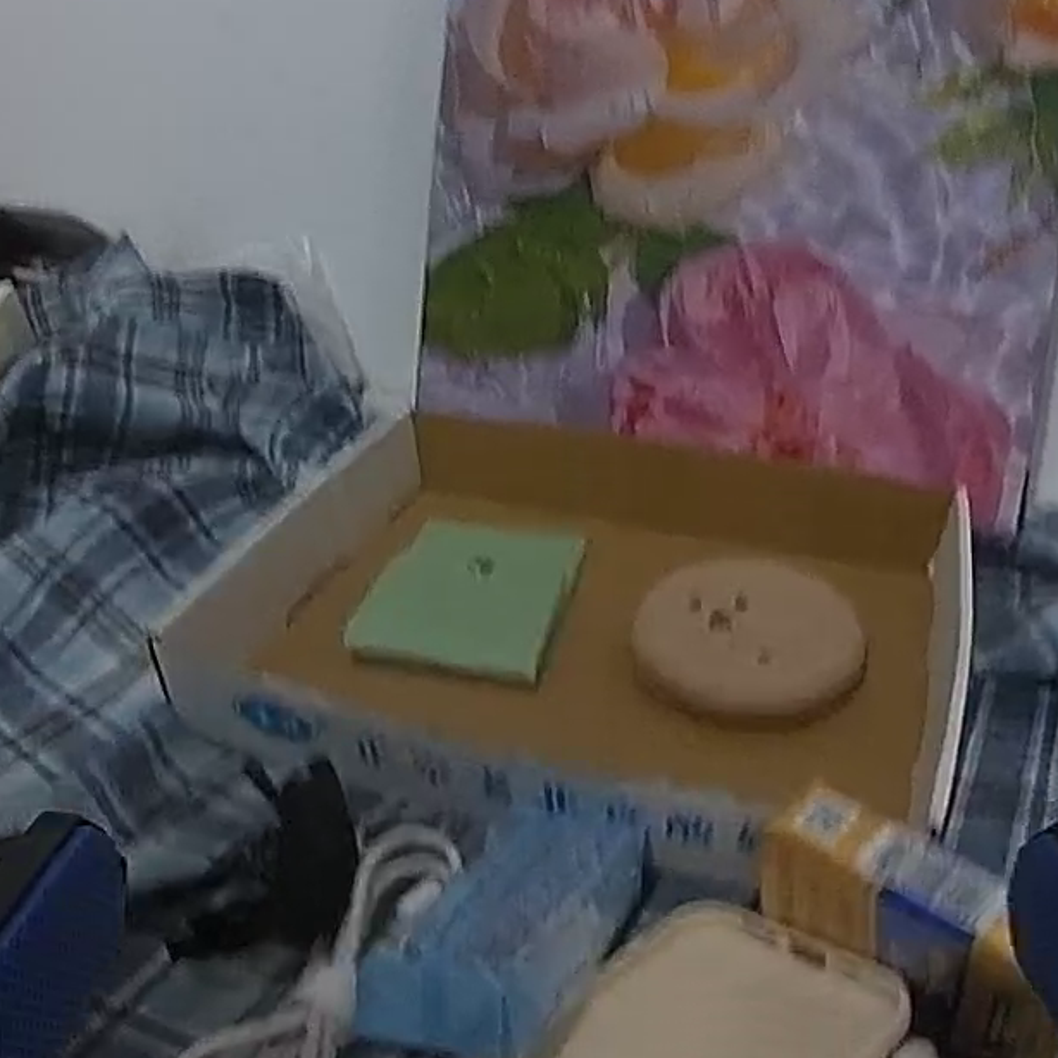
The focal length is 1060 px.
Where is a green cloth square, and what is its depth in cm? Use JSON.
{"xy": [471, 600], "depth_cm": 39.1}
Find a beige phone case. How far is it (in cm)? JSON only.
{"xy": [710, 1051], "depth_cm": 21.4}
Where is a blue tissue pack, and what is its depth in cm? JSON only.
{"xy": [490, 965], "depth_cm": 21.5}
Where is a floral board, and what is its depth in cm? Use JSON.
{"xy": [757, 118], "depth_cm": 42.5}
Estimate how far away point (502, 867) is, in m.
0.244
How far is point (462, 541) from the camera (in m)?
0.429
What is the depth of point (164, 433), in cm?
51.1
